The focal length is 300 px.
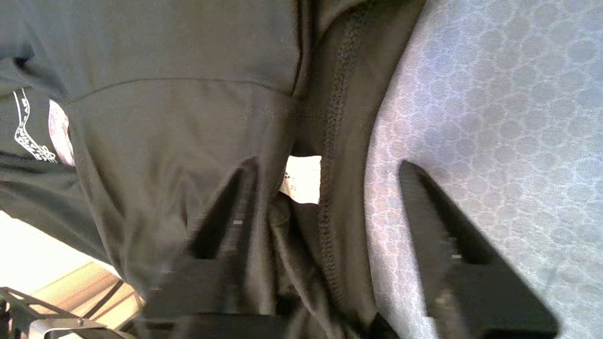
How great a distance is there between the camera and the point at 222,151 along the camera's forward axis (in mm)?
160

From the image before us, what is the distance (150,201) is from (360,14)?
0.170 m

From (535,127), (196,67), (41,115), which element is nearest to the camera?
(535,127)

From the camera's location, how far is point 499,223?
117 mm

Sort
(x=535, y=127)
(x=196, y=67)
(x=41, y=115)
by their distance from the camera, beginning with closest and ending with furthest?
(x=535, y=127), (x=196, y=67), (x=41, y=115)

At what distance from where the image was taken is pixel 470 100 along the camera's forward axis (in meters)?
0.105

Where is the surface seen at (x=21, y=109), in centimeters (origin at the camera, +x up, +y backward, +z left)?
(5.7, -26.9, 25.3)

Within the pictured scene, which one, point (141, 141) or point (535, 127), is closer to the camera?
point (535, 127)

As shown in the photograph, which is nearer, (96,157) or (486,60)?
(486,60)

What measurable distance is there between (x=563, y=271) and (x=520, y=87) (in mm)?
70

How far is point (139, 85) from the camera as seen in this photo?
162 millimetres

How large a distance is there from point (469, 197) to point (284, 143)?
3.13 inches

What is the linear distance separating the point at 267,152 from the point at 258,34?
0.164 feet

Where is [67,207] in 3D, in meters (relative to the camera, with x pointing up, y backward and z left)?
(-0.034, -0.297, 0.233)

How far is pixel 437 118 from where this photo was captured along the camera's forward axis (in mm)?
114

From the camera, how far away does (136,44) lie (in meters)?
0.153

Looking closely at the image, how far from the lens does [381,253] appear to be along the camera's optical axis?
0.507ft

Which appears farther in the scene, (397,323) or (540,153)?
(397,323)

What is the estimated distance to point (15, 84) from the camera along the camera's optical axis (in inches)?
9.83

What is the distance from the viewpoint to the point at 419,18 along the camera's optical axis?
0.350ft

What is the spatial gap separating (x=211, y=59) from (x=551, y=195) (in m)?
0.146

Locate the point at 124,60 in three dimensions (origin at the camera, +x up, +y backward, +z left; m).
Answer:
(0.060, -0.161, 0.096)

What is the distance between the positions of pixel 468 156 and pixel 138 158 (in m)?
0.179
